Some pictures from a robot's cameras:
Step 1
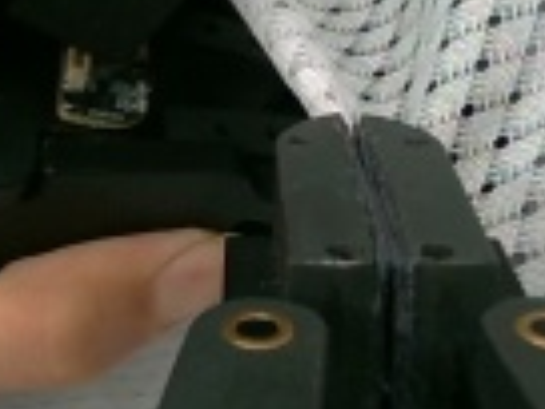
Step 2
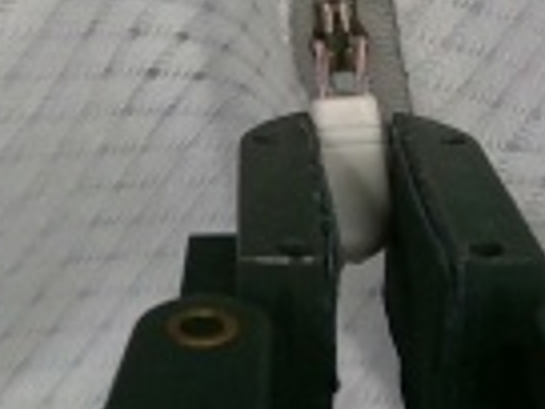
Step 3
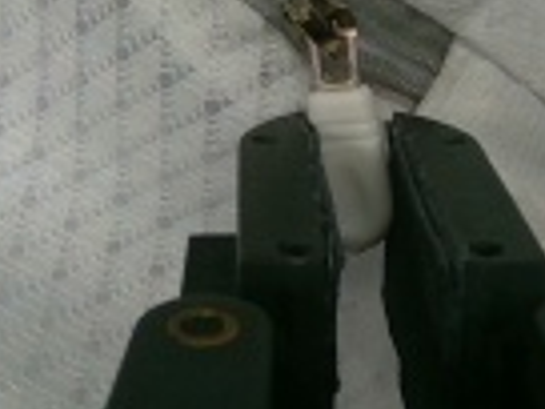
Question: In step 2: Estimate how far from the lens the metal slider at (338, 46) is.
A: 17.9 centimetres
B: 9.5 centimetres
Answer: B

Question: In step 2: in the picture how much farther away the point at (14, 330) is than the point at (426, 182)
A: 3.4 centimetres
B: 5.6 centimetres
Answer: B

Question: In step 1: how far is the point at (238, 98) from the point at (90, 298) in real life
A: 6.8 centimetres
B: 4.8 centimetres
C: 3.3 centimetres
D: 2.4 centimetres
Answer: B

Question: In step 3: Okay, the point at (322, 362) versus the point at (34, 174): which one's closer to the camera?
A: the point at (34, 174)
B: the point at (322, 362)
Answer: B

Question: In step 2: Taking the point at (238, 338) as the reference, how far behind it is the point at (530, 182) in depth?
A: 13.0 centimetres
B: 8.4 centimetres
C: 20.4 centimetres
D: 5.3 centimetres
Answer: B

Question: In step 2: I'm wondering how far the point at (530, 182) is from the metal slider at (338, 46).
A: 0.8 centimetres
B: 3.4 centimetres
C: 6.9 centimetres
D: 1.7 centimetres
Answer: C

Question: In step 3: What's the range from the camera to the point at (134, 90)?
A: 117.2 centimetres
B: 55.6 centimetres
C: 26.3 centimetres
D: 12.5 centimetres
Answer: D

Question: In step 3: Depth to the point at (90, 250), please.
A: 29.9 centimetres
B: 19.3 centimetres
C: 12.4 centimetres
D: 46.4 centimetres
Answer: C

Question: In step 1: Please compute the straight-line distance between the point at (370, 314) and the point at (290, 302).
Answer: 0.7 centimetres.

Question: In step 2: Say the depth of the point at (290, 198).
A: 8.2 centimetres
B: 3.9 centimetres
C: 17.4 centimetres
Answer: A

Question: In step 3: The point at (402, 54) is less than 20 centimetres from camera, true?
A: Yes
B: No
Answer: A

